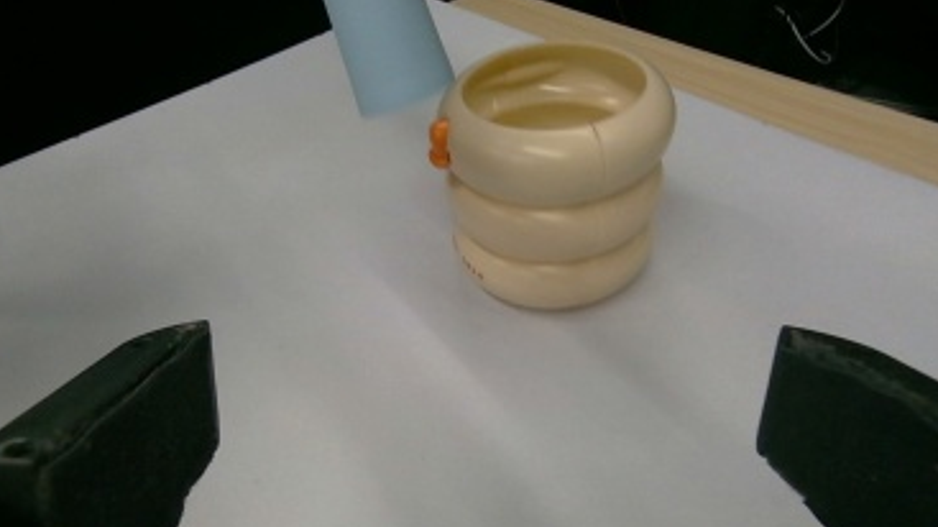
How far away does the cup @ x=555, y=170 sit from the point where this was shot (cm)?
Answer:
21.5 cm
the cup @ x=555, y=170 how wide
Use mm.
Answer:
101 mm
